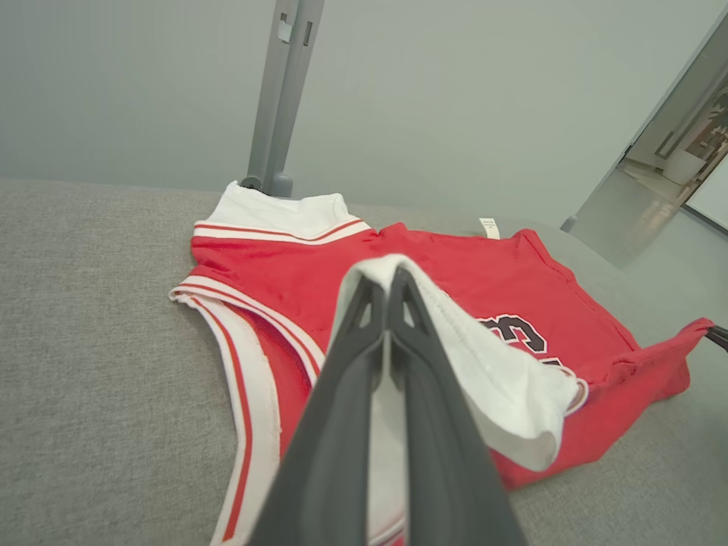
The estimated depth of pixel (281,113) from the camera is 62.6 centimetres.
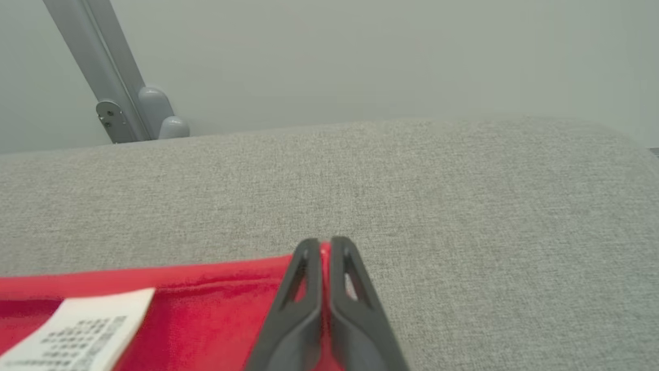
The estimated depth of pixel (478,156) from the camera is 26.7 centimetres.
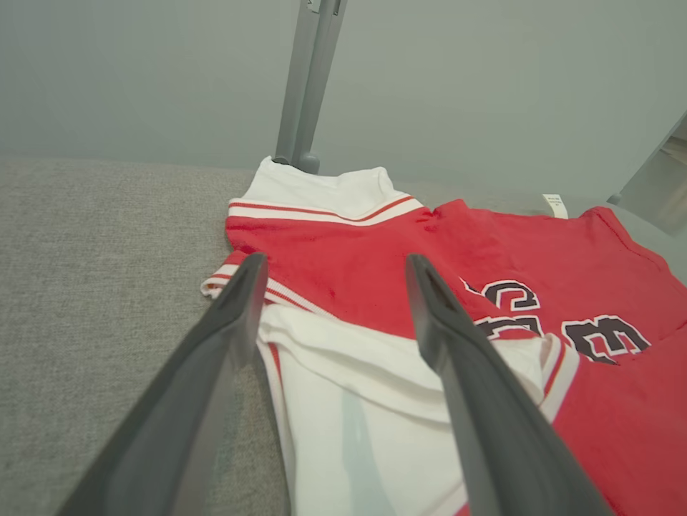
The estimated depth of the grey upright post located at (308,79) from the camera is 54.7 centimetres.
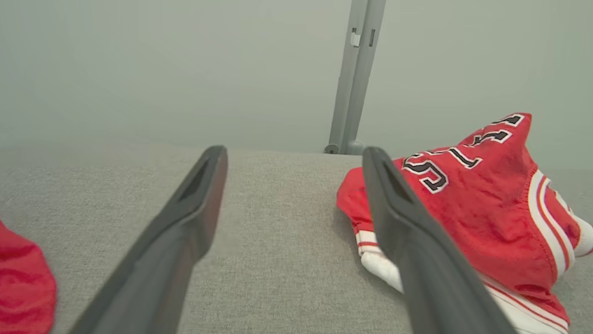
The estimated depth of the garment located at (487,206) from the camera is 26.7 centimetres.
